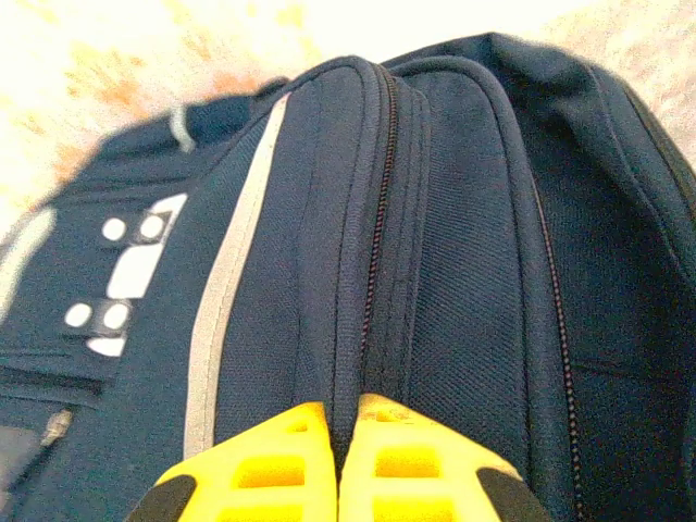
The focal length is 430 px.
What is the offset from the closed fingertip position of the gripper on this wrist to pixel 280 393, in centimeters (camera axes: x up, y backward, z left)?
(0.1, -1.8, 1.7)

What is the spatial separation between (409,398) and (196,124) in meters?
0.288

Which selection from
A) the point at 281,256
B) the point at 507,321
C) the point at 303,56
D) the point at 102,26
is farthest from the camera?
the point at 303,56

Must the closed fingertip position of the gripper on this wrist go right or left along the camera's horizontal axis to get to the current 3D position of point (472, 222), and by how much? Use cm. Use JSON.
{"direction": "right", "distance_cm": 3.3}

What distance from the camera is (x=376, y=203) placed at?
3.99 inches

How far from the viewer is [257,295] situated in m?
0.127

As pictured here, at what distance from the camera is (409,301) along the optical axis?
0.329 ft

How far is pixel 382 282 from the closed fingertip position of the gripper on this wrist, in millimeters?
32

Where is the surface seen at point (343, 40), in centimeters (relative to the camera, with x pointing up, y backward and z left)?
(17.0, -32.6, 0.0)

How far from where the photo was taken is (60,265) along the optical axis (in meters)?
0.278

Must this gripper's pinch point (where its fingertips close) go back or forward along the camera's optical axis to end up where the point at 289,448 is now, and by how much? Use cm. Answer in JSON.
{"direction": "back", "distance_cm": 2.3}

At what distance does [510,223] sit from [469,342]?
33mm

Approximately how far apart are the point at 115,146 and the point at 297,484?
1.133ft

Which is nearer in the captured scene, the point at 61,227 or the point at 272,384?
the point at 272,384

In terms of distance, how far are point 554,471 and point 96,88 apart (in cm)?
35.8

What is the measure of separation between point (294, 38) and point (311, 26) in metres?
0.015

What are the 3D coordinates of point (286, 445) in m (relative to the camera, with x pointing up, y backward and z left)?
(-0.031, -0.071, 0.009)

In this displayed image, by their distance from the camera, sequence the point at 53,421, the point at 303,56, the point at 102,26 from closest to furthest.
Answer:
the point at 53,421 < the point at 102,26 < the point at 303,56

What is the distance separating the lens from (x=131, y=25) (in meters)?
0.279

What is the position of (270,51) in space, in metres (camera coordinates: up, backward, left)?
(0.158, -0.318, 0.054)

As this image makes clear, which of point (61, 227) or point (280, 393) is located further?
point (61, 227)

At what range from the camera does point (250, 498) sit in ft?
0.194

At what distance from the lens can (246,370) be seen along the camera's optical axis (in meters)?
0.119

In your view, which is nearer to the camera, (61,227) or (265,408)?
(265,408)

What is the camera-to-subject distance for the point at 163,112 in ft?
1.111

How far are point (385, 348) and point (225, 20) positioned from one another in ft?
0.933

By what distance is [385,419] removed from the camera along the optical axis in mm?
80
